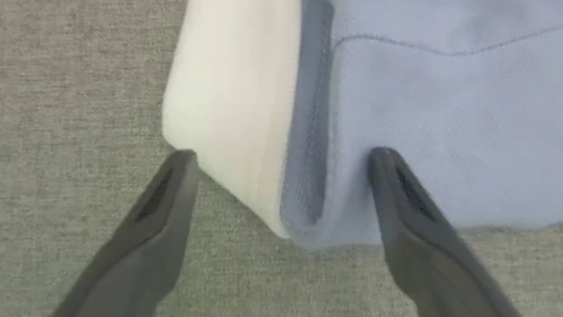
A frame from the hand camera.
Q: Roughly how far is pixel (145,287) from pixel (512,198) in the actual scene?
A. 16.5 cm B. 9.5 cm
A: B.
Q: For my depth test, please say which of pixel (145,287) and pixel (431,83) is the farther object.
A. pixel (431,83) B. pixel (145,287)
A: A.
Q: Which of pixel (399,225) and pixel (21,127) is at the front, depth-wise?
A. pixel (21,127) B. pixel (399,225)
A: B.
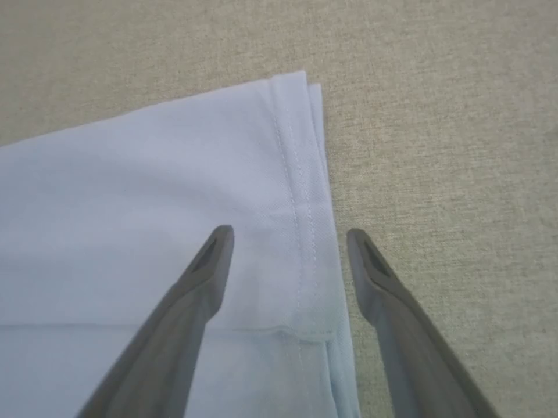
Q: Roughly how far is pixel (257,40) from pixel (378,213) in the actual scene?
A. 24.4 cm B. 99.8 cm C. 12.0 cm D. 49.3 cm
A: C.
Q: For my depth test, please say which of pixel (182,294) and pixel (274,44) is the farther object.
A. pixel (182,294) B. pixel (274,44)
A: B.
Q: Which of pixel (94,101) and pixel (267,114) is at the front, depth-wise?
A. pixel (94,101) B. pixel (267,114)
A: B.
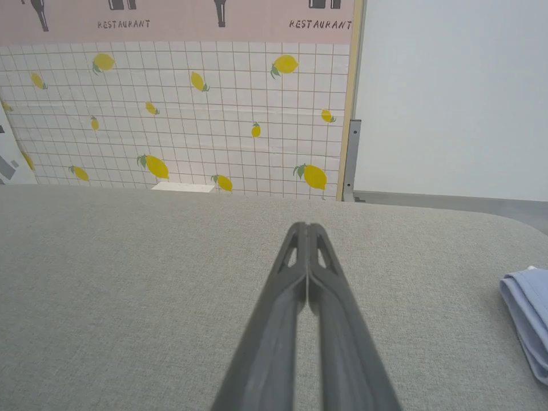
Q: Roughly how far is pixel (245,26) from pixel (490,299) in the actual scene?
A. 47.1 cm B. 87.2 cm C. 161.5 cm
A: B.
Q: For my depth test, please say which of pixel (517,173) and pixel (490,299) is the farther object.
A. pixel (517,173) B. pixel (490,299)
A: A.
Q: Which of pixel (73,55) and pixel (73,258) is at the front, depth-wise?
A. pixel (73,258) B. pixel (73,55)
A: A.
